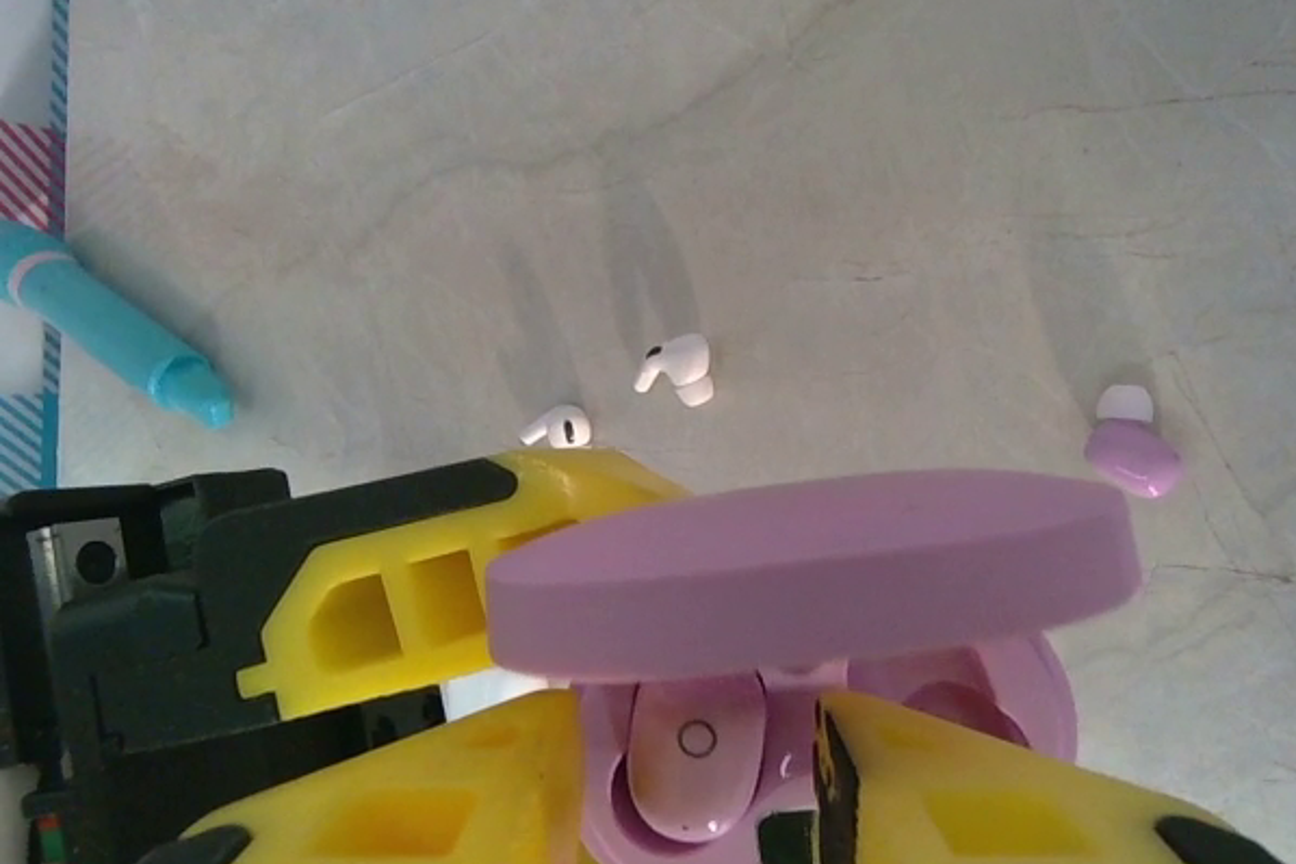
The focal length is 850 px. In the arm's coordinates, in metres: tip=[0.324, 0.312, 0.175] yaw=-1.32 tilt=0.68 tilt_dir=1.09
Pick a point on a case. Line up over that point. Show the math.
Case: pixel (976, 694)
Spot straight below the gripper: (697, 735)
Offset right in the picture ≈ 0.025 m
Offset up in the picture ≈ 0.003 m
Picture right, in the arm's axes = (cos(yaw), sin(yaw)) = (cos(-1.32), sin(-1.32)) = (0.248, -0.969)
Picture up, in the arm's axes = (-sin(yaw), cos(yaw)) = (0.969, 0.248)
Move = offset right × picture right + offset up × picture up = 0.025 × (0.248, -0.969) + 0.003 × (0.969, 0.248) = (0.009, -0.023) m
Target = tip + move = (0.324, 0.312) + (0.009, -0.023) = (0.333, 0.289) m
Length of the move = √(0.009² + (-0.023)²) = 0.025 m
Lined up already (within 0.02 m)? 0.025 ≥ 0.02, so no
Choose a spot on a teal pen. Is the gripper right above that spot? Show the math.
Teal pen: pixel (120, 343)
Spot straight below the gripper: (697, 735)
Offset right in the picture ≈ -0.419 m
Offset up in the picture ≈ 0.069 m
Picture right, in the arm's axes = (cos(yaw), sin(yaw)) = (cos(-1.32), sin(-1.32)) = (0.248, -0.969)
Picture up, in the arm's axes = (-sin(yaw), cos(yaw)) = (0.969, 0.248)
Move = offset right × picture right + offset up × picture up = -0.419 × (0.248, -0.969) + 0.069 × (0.969, 0.248) = (-0.037, 0.423) m
Target = tip + move = (0.324, 0.312) + (-0.037, 0.423) = (0.287, 0.735) m
Length of the move = √((-0.037)² + 0.423²) = 0.425 m
Lined up (within 0.02 m)? 0.425 ≥ 0.02, so no
